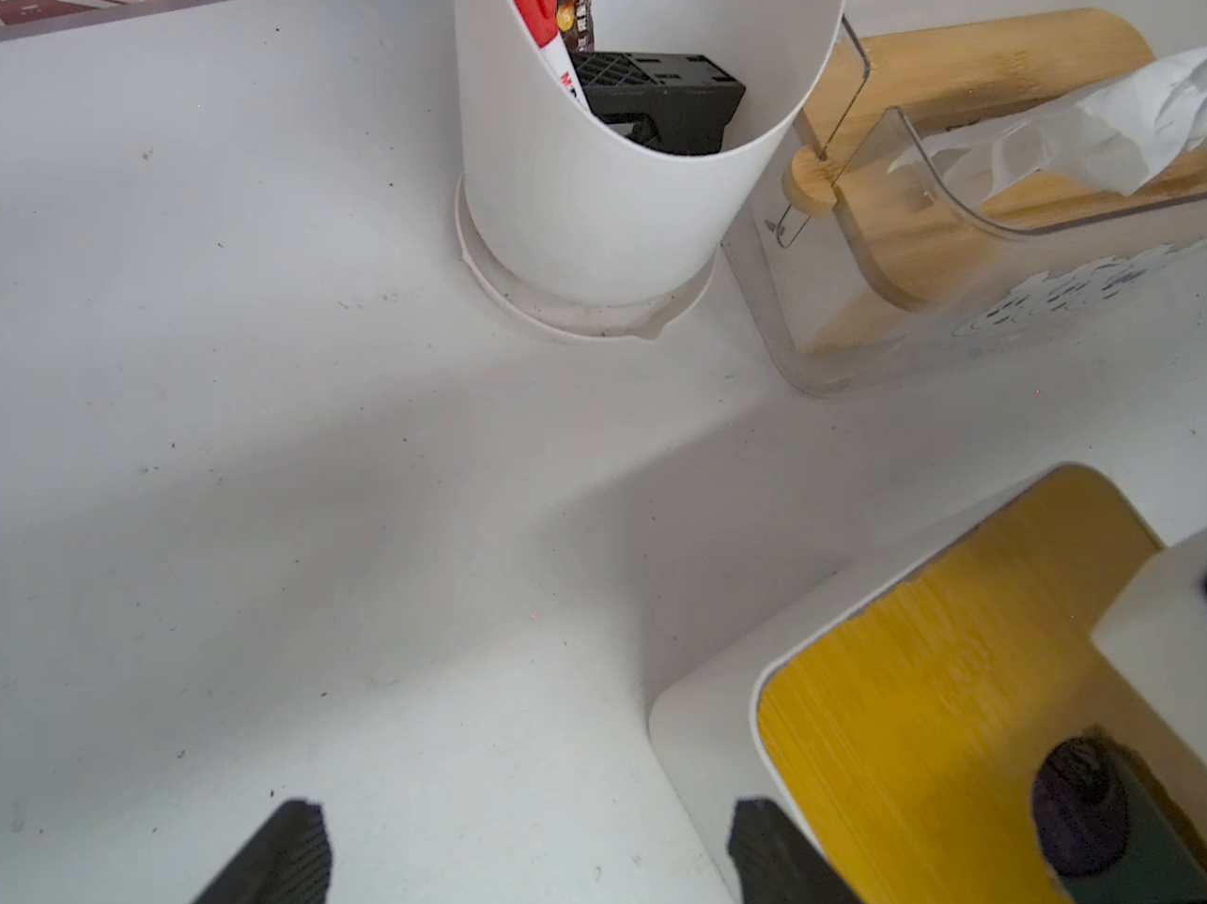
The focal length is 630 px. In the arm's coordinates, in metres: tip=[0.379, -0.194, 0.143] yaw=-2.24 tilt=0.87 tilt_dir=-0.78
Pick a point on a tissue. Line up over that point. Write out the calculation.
Tissue: pixel (1110, 134)
Going straight down, the gripper lands at: (484, 785)
Offset right in the picture ≈ 0.163 m
Offset up in the picture ≈ 0.155 m
Picture right, in the arm's axes = (cos(yaw), sin(yaw)) = (cos(-2.24), sin(-2.24)) = (-0.620, -0.784)
Picture up, in the arm's axes = (-sin(yaw), cos(yaw)) = (0.784, -0.620)
Move = offset right × picture right + offset up × picture up = 0.163 × (-0.620, -0.784) + 0.155 × (0.784, -0.620) = (0.020, -0.224) m
New position = tip + move = (0.379, -0.194) + (0.020, -0.224) = (0.399, -0.418) m
Distance to move = √(0.020² + (-0.224)²) = 0.225 m
Lined up to begin with (within 0.02 m)? 0.225 ≥ 0.02, so no
